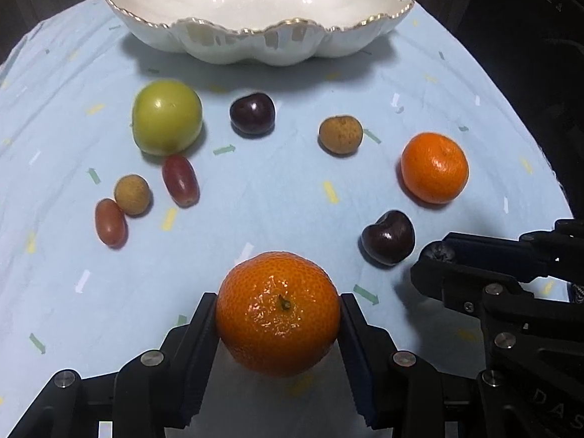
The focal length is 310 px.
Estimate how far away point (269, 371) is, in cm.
9.8
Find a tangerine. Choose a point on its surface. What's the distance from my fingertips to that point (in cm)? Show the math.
Where the fingertips would meet: at (277, 303), depth: about 13.1 cm
Tangerine: at (277, 313), depth: about 9.6 cm
Forward = object depth - fingertip depth = 9.6 - 13.1 = -3.5 cm
Right of the fingertips: about 0.0 cm
Down from the fingertips: about -0.6 cm
Straight-line distance = sqrt(forward^2 + right^2 + down^2) = sqrt((-3.5)^2 + 0.0^2 + (-0.6)^2) = 3.6 cm
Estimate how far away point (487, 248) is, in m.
0.12
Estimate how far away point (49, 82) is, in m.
0.22
